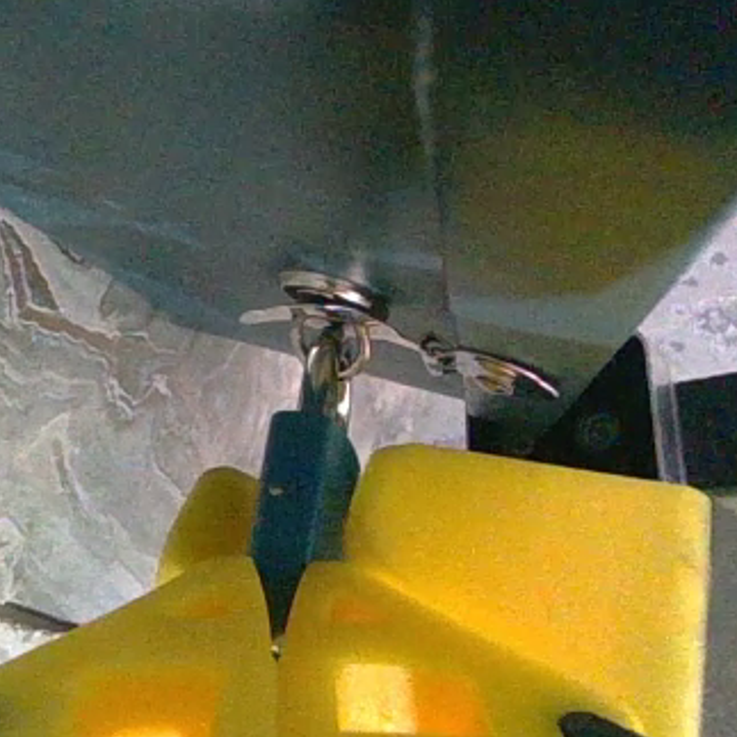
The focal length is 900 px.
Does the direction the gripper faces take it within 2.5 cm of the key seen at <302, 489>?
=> Yes.
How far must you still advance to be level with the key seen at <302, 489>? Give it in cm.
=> 0.8 cm.
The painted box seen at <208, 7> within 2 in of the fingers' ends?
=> No.
